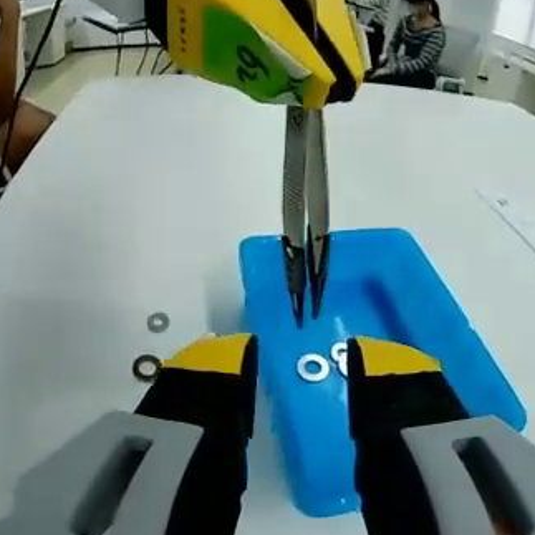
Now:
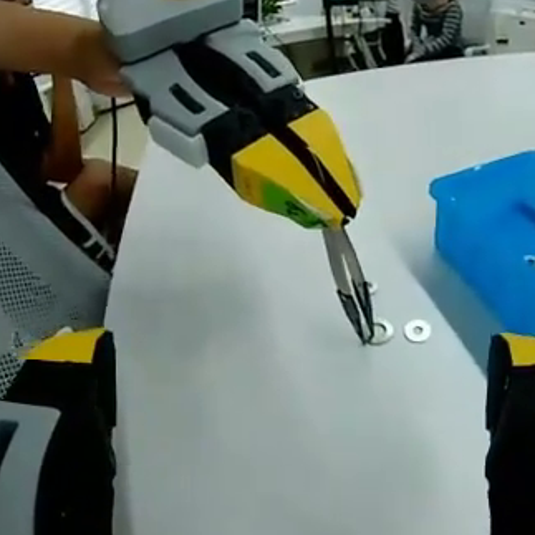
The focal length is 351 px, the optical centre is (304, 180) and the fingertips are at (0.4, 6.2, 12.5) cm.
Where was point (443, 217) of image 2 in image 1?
[246, 281]
